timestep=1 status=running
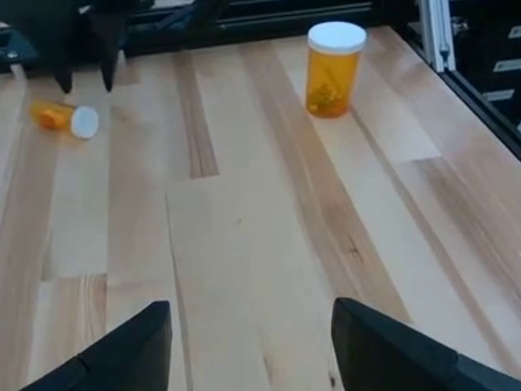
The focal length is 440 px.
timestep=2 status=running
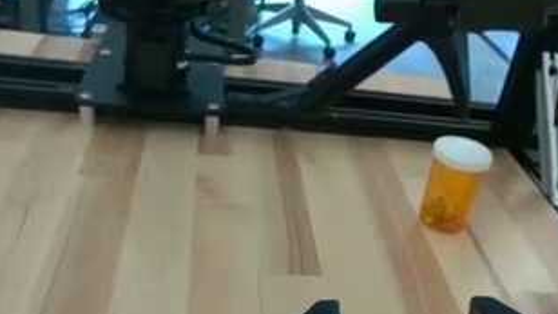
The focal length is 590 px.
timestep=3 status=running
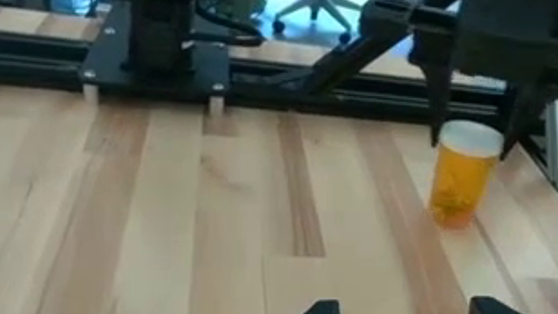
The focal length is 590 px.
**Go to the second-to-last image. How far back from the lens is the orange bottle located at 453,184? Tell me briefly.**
Close to 0.446 m.

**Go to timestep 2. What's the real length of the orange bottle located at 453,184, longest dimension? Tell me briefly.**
around 0.074 m

